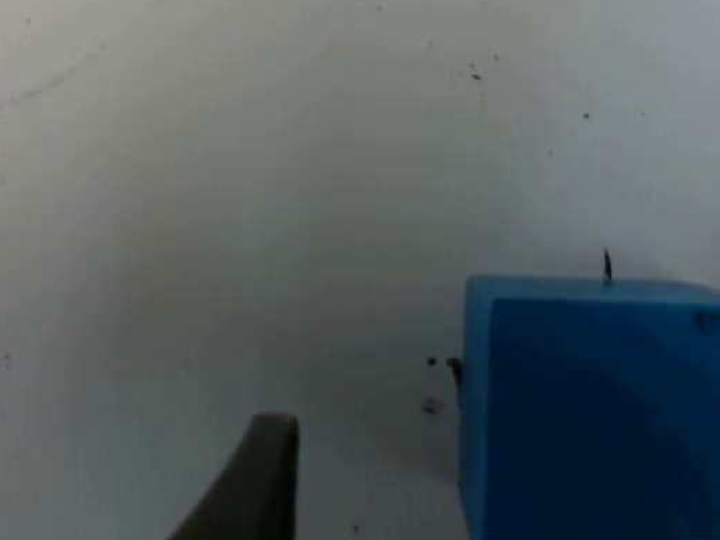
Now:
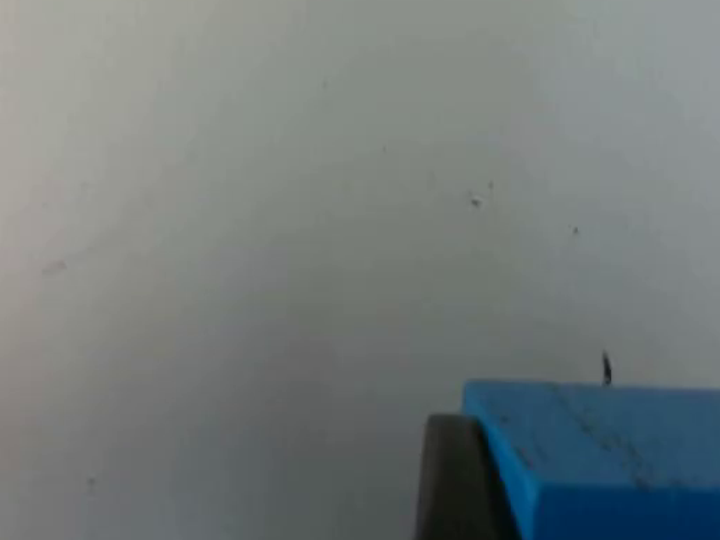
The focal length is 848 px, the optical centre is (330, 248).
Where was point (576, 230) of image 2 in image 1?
[586, 113]
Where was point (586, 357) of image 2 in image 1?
[586, 257]
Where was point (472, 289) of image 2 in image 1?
[461, 173]
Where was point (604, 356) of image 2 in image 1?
[605, 253]
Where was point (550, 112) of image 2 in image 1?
out of view
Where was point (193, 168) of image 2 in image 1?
[147, 10]
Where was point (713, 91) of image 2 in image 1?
out of view
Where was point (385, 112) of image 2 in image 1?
out of view
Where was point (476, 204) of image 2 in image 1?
[474, 75]
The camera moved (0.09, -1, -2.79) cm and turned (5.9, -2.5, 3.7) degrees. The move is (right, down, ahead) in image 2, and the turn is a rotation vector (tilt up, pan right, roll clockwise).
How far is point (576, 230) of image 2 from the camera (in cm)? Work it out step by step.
Match in image 1: (586, 113)
Lens distortion: small
Corrected for the turn = (586, 113) rotated by (-5.9, 2.5, -3.7) degrees = (617, 183)
Disparity in y = 183 - 230 = -47 px
Pixels from centre = 183 - 248 = -65 px
Depth = (focal length * move down - pixels from centre * move ahead) / disparity = (848 * (-1) - (-65) * (-2.79)) / (-47) = (-848 - 181.35) / (-47) = -1029.35 / (-47) = 21.9 cm
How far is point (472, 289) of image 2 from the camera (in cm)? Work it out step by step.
Match in image 1: (461, 173)
Lens distortion: small
Corrected for the turn = (461, 173) rotated by (-5.9, 2.5, -3.7) degrees = (496, 251)
Disparity in y = 251 - 289 = -38 px
Pixels from centre = 251 - 248 = 3 px
Depth = (focal length * move down - pixels from centre * move ahead) / disparity = (848 * (-1) - 3 * (-2.79)) / (-38) = (-848 - (-8.37)) / (-38) = -839.63 / (-38) = 22.1 cm
